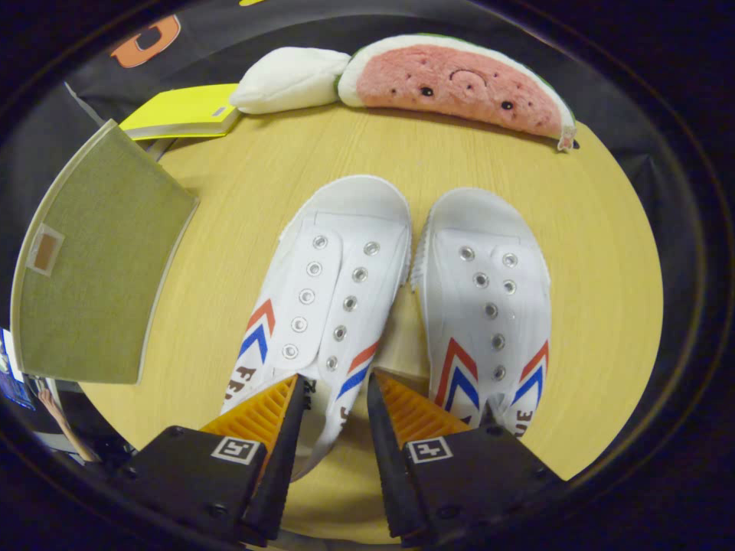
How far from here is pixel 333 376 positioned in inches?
4.89

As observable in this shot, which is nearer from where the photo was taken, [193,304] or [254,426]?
[254,426]

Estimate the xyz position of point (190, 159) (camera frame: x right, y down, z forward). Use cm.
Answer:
(-27.3, -21.9, 27.2)

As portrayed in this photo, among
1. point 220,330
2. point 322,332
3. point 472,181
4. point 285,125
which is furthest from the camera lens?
point 285,125

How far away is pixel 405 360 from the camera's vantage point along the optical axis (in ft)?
0.504

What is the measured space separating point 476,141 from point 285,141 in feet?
0.755

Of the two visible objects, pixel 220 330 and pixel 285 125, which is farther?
pixel 285 125

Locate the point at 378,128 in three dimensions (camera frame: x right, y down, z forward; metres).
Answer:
(0.019, -0.198, 0.240)

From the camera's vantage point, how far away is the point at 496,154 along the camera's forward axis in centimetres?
21.6

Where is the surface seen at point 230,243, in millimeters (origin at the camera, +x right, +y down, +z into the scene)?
(-126, -35, 204)

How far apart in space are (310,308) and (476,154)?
246mm

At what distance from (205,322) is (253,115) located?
365mm

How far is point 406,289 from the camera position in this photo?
0.574ft

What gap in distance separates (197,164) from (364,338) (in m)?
0.366

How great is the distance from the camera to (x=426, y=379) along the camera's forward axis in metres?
0.147

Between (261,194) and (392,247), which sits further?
(261,194)

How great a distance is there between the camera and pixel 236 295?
18.0 cm

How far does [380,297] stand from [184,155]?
422 millimetres

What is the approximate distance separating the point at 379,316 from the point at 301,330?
0.153 feet

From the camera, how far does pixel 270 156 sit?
247mm

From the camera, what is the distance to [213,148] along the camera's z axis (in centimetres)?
27.2

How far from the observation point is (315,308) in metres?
0.141

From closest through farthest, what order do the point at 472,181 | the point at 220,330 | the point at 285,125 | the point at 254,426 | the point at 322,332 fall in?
the point at 254,426
the point at 322,332
the point at 220,330
the point at 472,181
the point at 285,125
